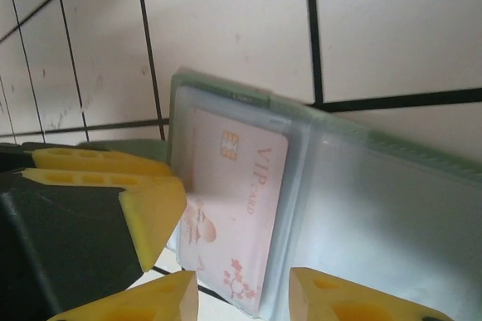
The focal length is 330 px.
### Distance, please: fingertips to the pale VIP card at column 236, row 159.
Roughly 61 millimeters.

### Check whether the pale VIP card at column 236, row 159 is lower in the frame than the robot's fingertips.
No.

